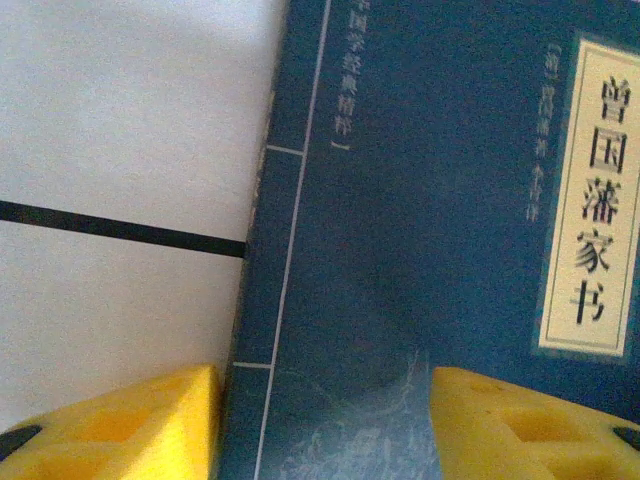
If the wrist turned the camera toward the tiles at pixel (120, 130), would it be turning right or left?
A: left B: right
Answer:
A
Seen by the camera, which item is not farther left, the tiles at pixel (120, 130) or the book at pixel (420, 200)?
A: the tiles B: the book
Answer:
B
